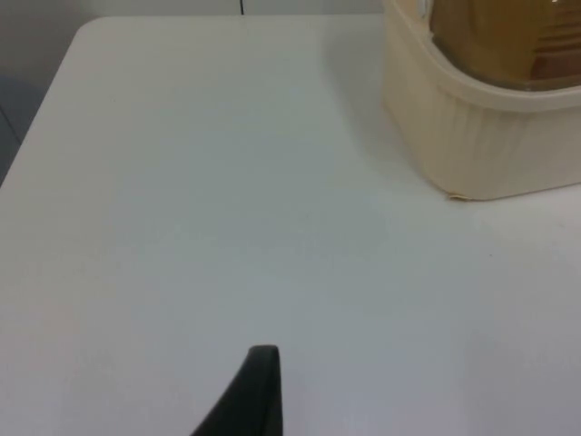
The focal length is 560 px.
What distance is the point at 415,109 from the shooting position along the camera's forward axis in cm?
51.6

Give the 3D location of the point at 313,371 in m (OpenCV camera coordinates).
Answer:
(0.014, 0.102, 0.396)

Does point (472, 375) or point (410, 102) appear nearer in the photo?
point (472, 375)

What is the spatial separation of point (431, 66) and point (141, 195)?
11.07 inches

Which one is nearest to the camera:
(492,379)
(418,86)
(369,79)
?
(492,379)

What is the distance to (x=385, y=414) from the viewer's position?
37.5 centimetres

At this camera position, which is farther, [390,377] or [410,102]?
[410,102]

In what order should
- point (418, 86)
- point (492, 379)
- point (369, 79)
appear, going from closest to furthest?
1. point (492, 379)
2. point (418, 86)
3. point (369, 79)

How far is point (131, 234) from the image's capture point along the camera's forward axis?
0.49 meters

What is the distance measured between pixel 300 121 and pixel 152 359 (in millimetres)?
301

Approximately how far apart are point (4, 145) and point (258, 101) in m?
0.54

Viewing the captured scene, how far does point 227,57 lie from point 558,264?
0.44 metres

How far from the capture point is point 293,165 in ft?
1.79

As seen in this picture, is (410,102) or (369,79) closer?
(410,102)

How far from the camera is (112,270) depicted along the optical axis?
0.46 meters

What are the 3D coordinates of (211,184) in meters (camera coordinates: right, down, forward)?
(-0.078, -0.041, 0.529)

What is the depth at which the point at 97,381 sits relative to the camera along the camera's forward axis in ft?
1.29

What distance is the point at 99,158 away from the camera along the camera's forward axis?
0.56m

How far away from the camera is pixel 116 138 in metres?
0.58

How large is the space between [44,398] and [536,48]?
421 millimetres

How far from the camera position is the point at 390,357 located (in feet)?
1.32

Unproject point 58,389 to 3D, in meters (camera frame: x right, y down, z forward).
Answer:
(-0.164, 0.112, 0.391)

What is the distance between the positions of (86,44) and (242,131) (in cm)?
27.3
